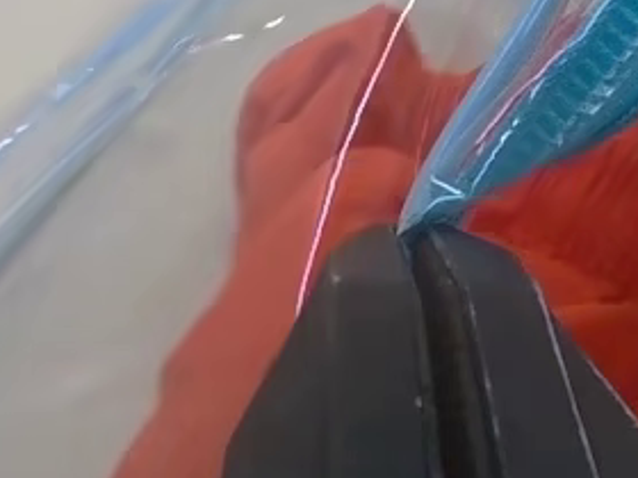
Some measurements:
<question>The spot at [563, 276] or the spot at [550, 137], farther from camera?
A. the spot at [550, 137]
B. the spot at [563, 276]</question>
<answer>B</answer>
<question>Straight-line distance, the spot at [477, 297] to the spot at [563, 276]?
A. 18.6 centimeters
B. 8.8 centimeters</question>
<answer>B</answer>
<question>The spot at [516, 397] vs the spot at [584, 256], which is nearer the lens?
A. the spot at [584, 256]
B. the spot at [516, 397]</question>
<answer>B</answer>
